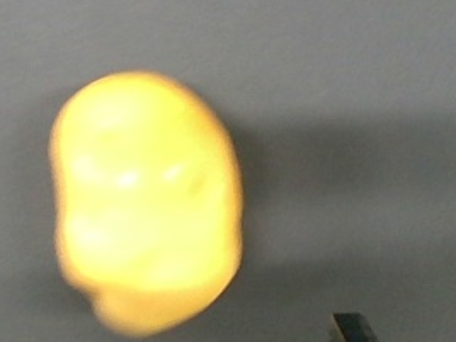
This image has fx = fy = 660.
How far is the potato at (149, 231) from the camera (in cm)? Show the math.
Actual size ≈ 9.3 cm
Endpoints: (140, 73), (155, 333)
Apparent size = √((155 − 140)² + (333 − 73)²) = 260 px
Distance = focal length × actual size ÷ apparent size = 660 × 9.3 ÷ 260 = 23.6 cm
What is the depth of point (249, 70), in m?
0.27
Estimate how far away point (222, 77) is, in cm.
26.5
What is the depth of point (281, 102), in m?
0.27
